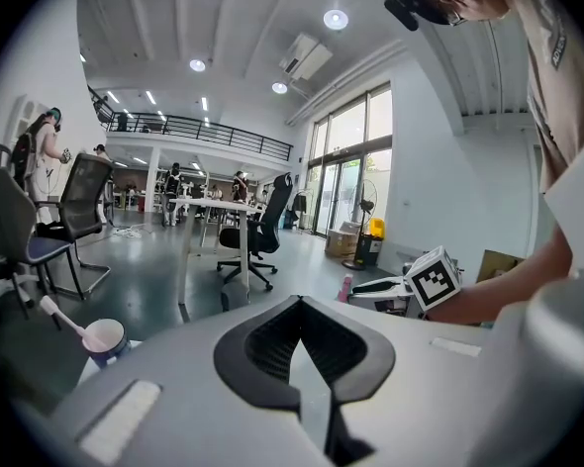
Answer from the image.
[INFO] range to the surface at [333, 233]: 291 centimeters.
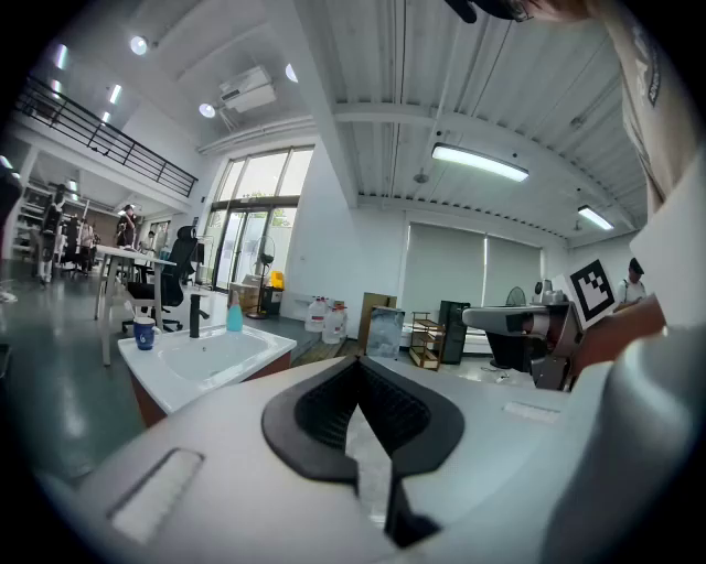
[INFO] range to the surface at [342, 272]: 314 centimeters.
